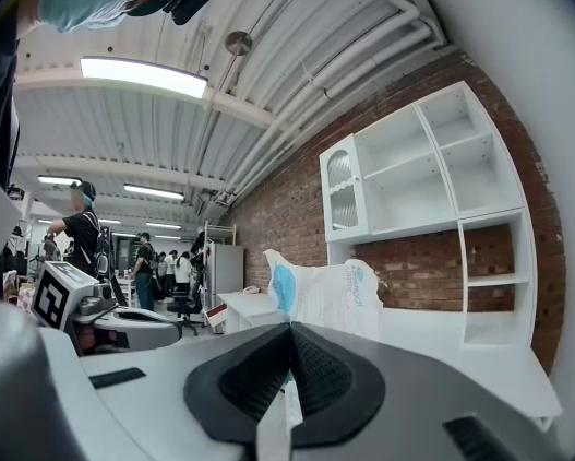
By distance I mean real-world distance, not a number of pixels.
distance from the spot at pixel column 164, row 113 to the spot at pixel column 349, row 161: 2.32 metres
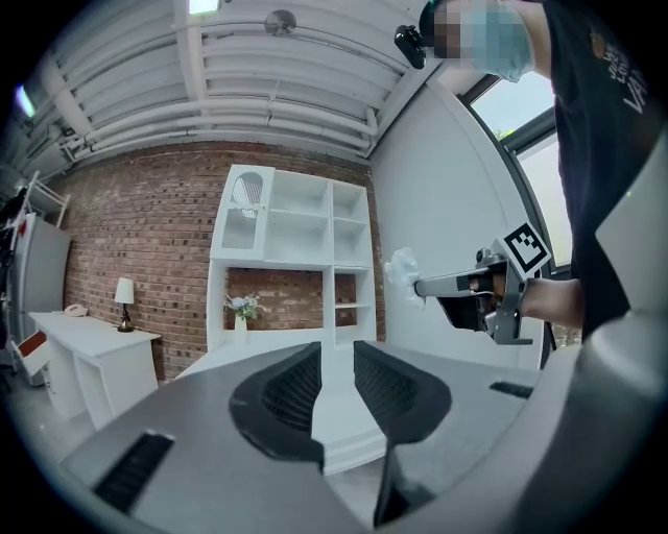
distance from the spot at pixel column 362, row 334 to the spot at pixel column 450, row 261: 0.78 metres
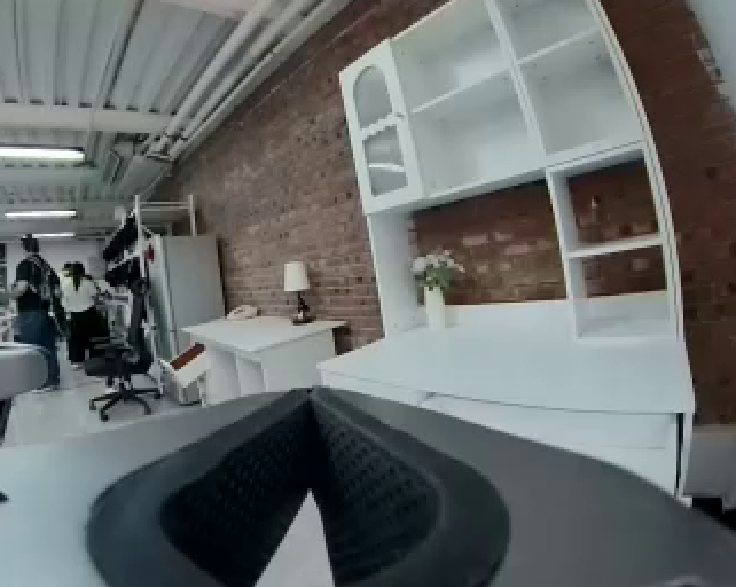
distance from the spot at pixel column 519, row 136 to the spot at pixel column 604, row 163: 0.34 metres
